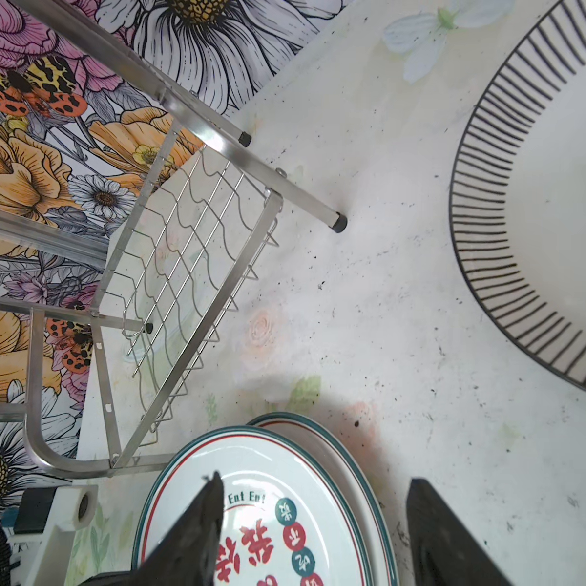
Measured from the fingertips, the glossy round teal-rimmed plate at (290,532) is 19cm away.
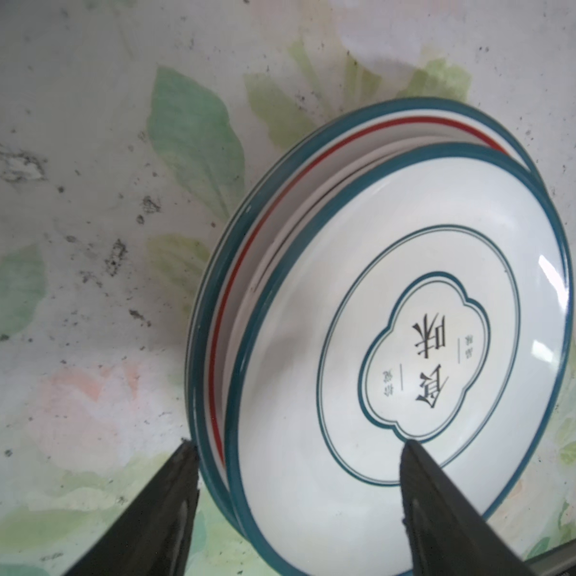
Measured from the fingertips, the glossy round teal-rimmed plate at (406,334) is 7cm away.
